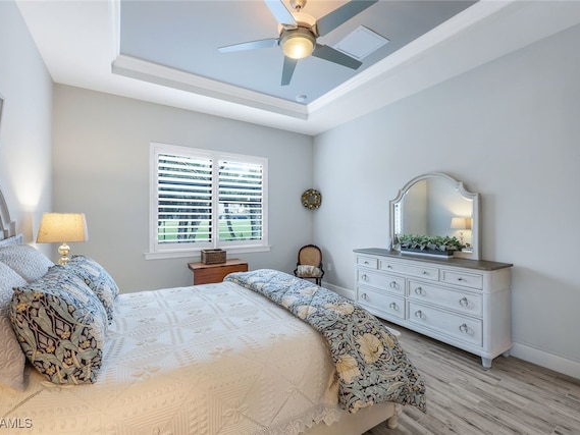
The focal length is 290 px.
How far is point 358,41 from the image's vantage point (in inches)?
110

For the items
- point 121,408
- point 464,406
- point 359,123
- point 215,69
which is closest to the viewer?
point 121,408

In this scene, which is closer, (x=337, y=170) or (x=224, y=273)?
(x=224, y=273)

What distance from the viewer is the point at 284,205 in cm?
498

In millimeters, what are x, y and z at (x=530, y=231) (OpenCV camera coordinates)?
(2193, 129, 2676)

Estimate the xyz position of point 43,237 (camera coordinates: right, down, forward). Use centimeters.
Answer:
(-208, 17, 243)

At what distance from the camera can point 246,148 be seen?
458 centimetres

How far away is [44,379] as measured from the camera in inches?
42.9

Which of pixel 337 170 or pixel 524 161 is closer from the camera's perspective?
pixel 524 161

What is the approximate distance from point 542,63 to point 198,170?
3.98 metres

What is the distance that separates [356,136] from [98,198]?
3.63m

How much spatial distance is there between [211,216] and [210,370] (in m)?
3.23

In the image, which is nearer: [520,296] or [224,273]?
[520,296]

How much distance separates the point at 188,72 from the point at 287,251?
3.01 m

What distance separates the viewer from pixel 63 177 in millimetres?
3365

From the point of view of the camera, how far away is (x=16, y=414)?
3.23 feet

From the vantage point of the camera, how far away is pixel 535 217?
8.68 ft

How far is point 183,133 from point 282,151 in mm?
1621

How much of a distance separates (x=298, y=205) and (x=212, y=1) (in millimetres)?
3276

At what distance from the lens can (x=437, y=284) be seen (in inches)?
114

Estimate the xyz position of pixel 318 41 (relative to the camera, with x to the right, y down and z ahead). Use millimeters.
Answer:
(278, -1733, 2858)

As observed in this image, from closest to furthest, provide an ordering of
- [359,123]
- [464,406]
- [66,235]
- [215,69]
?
1. [464,406]
2. [66,235]
3. [215,69]
4. [359,123]

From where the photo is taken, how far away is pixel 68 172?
3387 mm
